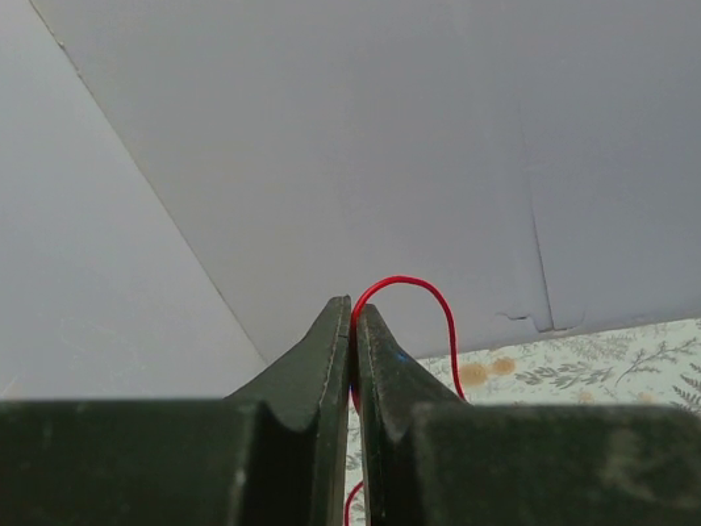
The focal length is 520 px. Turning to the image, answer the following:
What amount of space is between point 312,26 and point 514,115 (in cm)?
21.5

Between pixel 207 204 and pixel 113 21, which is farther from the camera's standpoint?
pixel 207 204

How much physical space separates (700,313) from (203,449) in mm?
713

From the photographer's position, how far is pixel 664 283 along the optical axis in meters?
0.599

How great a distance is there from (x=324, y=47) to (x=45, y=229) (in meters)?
0.302

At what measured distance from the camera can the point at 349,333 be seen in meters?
0.116

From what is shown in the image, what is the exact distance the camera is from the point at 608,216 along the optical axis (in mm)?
559

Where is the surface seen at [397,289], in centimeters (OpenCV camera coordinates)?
(6.1, 3.4, 65.8)

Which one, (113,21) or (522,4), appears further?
(113,21)

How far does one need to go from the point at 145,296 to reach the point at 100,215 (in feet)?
0.317

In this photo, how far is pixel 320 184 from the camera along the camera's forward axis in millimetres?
577

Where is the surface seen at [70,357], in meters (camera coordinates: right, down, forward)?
(-0.243, 0.081, 0.450)

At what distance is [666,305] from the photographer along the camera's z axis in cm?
61.6

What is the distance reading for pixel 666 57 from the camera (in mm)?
460

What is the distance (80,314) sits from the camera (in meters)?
0.470

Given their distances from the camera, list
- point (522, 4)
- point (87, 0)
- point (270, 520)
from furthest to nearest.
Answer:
point (87, 0), point (522, 4), point (270, 520)

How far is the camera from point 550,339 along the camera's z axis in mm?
652
